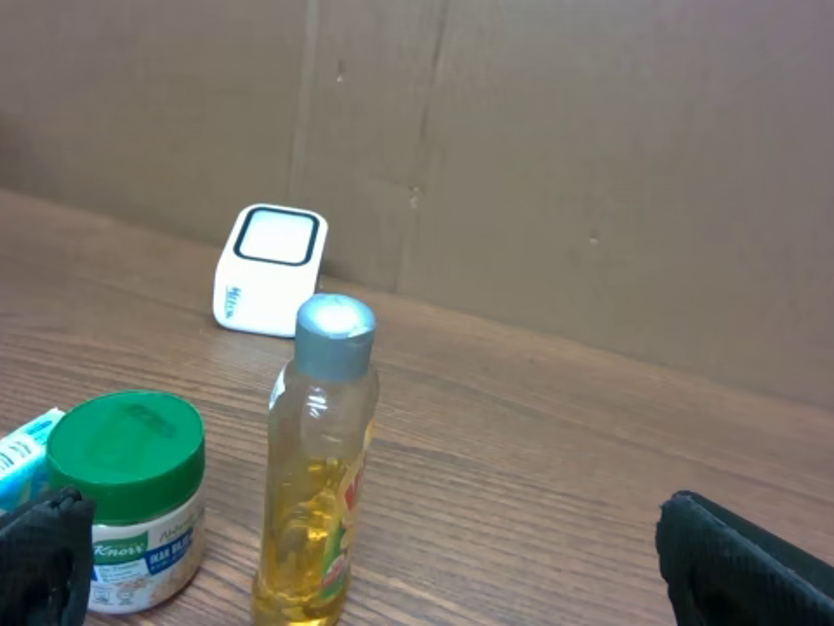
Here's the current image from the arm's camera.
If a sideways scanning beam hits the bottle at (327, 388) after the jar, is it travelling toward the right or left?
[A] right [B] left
A

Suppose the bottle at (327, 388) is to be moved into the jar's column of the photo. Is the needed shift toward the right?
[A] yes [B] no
B

